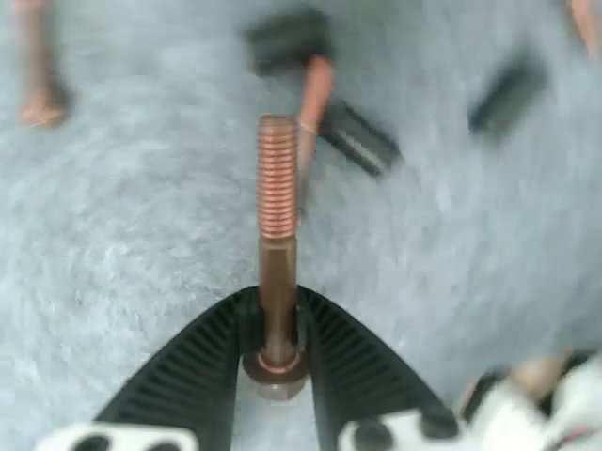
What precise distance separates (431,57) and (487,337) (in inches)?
6.16

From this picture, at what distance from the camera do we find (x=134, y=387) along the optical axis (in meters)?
0.087

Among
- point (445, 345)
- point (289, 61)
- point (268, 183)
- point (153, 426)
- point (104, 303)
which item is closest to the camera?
point (153, 426)

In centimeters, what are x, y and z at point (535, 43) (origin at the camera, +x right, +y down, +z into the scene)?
(10.7, -8.3, 19.3)

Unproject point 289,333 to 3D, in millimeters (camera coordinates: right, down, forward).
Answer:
(-3, 31, 123)

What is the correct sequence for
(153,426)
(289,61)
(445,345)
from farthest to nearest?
1. (445,345)
2. (289,61)
3. (153,426)

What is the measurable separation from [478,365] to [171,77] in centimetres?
22.6

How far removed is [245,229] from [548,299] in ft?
0.566

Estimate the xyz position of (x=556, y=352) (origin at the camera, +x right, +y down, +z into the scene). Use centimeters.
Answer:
(15.0, 7.4, 24.9)

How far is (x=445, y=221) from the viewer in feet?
0.720

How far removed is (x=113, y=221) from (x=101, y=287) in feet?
0.122

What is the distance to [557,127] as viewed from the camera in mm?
207

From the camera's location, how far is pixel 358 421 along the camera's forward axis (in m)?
0.080

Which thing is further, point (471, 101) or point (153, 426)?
point (471, 101)

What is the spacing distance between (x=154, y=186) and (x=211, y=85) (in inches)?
2.17

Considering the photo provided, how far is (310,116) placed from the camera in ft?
0.624

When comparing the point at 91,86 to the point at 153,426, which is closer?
the point at 153,426

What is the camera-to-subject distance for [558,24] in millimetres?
191

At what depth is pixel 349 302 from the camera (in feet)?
0.759

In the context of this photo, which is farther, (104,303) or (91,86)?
(104,303)

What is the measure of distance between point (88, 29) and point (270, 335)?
15.5 centimetres

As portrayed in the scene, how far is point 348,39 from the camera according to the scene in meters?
0.189

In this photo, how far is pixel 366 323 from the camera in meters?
0.236
